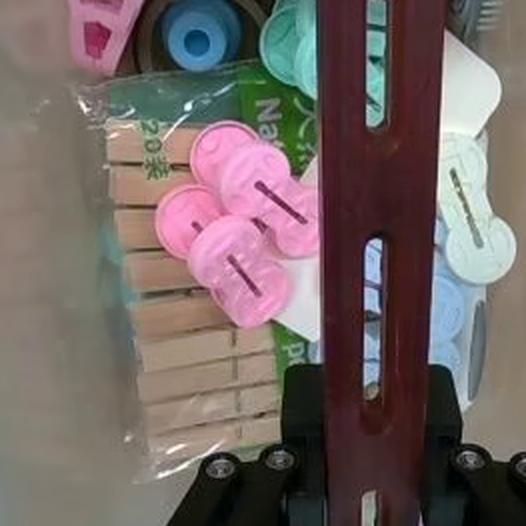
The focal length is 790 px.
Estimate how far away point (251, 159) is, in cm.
24.7
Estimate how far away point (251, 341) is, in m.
0.282
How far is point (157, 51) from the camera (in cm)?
25.7
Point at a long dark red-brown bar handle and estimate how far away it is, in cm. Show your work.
Pixel: (379, 173)
Opposite edges: (323, 191), (435, 191)
Span in pixels = 435 - 323 = 112 px
Actual span: about 2.0 cm
Depth = focal length * actual span / span in pixels = 790 * 2.0 / 112 = 14.1 cm
